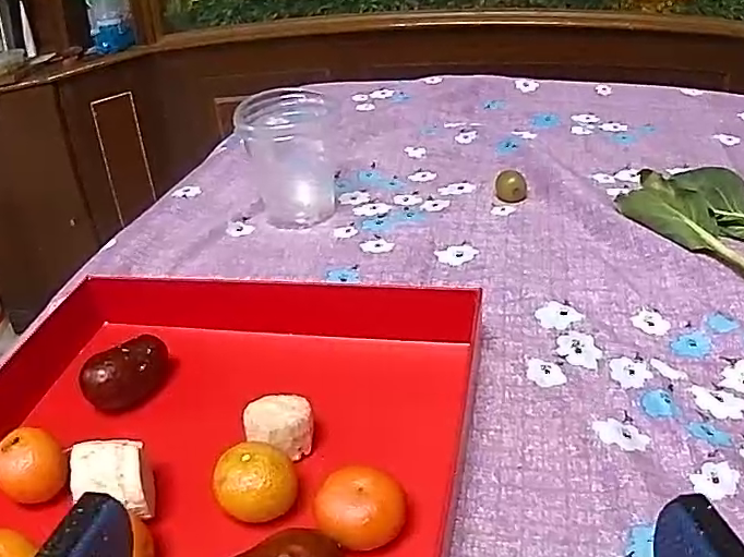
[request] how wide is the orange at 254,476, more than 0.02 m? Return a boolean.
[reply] true
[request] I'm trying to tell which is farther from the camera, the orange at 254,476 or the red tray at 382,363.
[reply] the red tray
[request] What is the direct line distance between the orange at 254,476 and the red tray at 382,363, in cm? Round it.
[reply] about 11 cm
